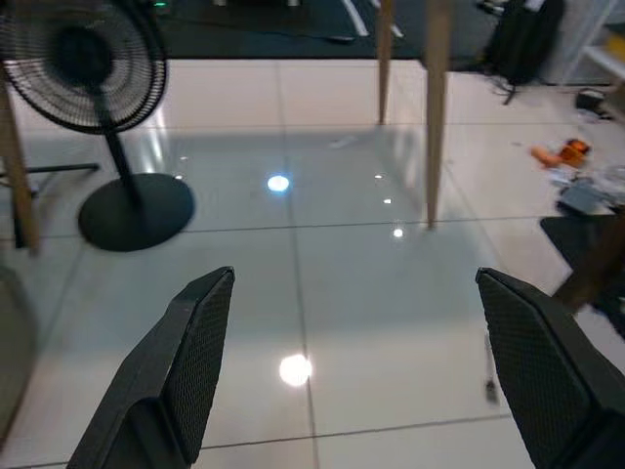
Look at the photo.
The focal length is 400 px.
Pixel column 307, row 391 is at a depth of 776 mm.
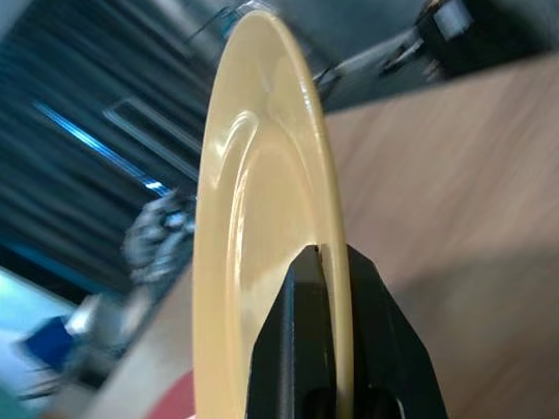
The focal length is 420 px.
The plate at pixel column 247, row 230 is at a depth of 195 mm.
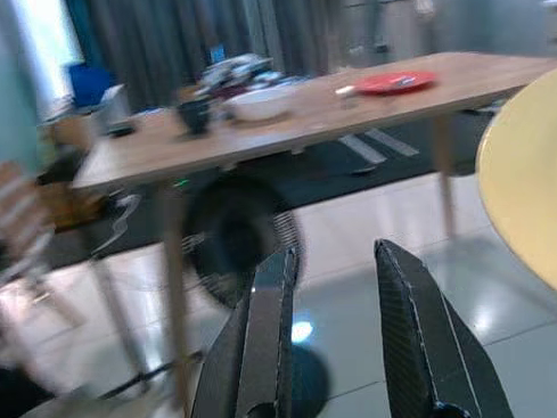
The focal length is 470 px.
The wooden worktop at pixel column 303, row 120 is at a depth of 926 mm.
